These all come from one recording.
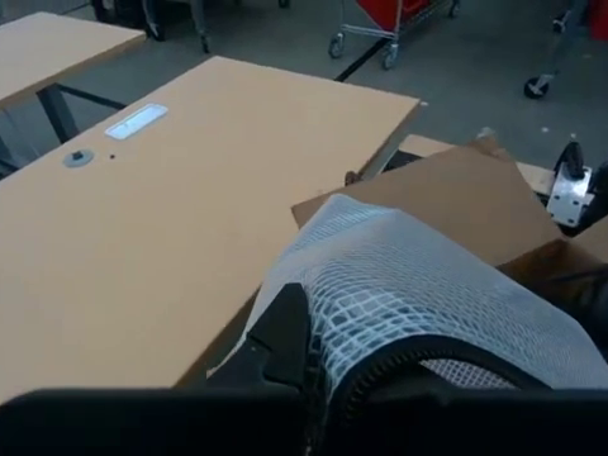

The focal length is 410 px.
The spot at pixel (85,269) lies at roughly 0.73 m from the camera.
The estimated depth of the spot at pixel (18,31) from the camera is 1.66 m.
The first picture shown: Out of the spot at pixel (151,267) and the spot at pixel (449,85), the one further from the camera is the spot at pixel (449,85).
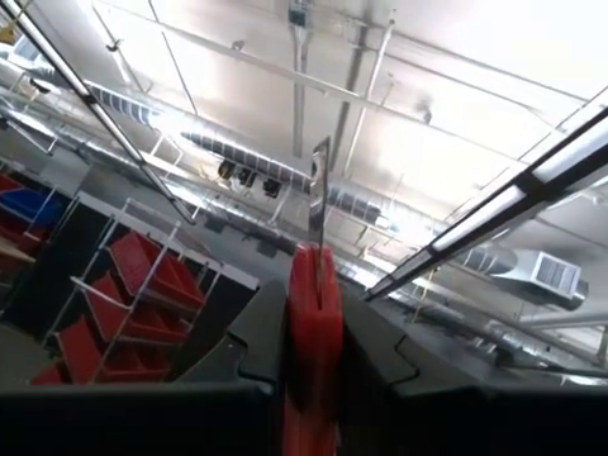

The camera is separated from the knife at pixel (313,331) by 0.08 m.
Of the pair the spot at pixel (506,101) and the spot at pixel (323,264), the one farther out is the spot at pixel (506,101).
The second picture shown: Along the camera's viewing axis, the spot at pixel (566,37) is 1.92 m out.
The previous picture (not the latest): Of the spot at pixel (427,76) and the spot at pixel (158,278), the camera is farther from the spot at pixel (427,76).
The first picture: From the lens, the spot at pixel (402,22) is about 2.99 m away.
